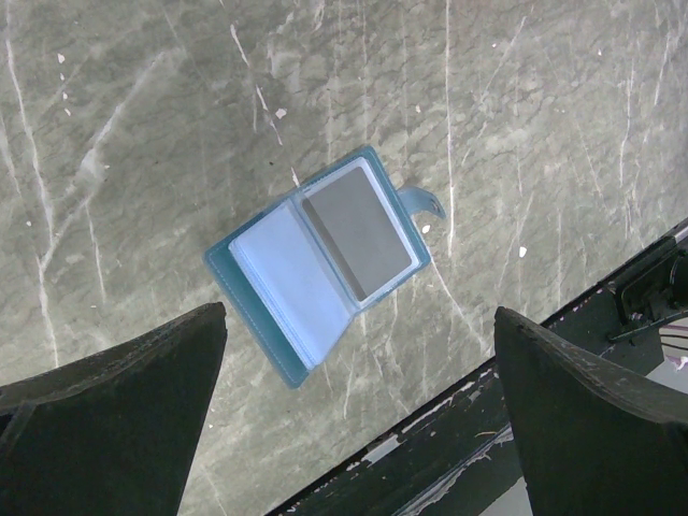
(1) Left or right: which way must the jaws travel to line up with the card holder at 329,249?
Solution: left
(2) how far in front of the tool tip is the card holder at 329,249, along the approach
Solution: That'd be 13.2 cm.
